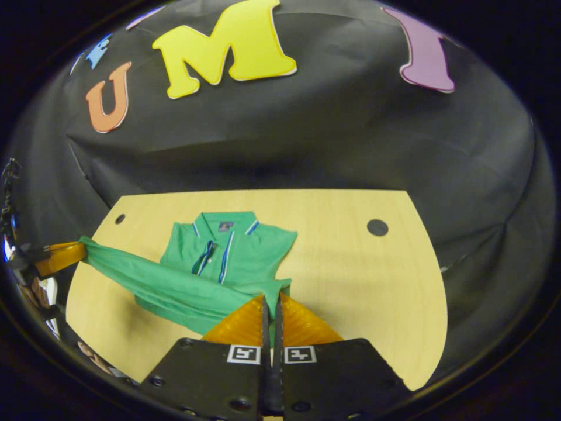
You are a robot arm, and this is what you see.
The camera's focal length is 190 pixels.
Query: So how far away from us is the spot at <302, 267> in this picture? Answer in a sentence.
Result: The spot at <302, 267> lies at roughly 36.1 centimetres from the camera.
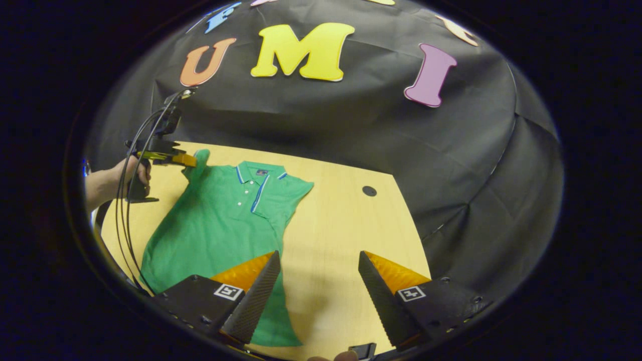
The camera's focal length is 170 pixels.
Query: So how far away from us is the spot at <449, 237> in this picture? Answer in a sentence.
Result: The spot at <449, 237> lies at roughly 59.3 centimetres from the camera.
